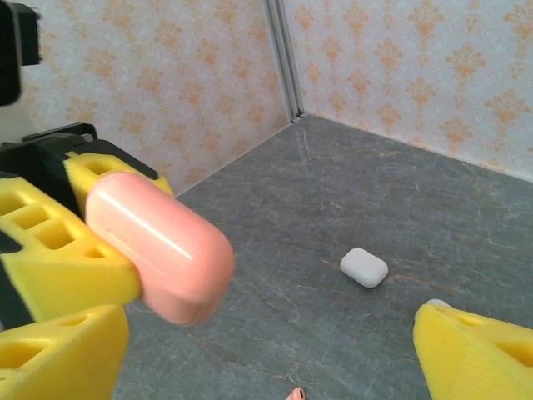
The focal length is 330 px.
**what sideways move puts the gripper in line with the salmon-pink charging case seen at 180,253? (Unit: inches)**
Estimate: 1.1 in left.

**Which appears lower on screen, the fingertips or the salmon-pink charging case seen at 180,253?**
In the picture, the fingertips appear lower than the salmon-pink charging case seen at 180,253.

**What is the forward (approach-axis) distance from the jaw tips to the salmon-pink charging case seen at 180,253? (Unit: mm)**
I'd say 15 mm.

